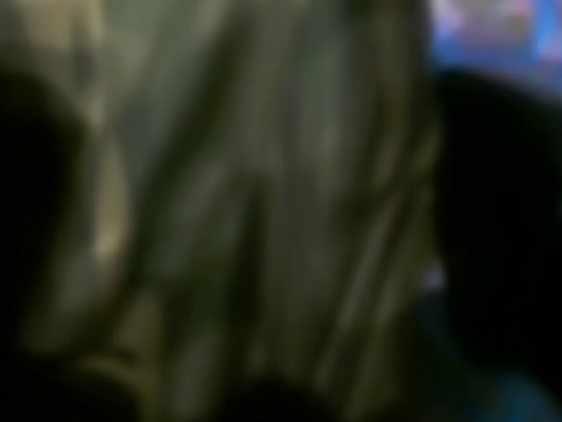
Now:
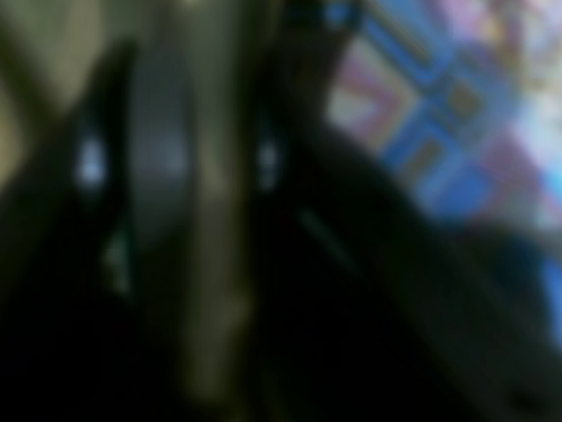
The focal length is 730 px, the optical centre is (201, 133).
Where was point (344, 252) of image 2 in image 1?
on the gripper
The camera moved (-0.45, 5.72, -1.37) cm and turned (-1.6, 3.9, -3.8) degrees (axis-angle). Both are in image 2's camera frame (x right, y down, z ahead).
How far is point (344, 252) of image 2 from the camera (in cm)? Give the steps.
Same point in image 1: it moves with the camera, so can't triangulate
Depth ≈ 7.9 cm
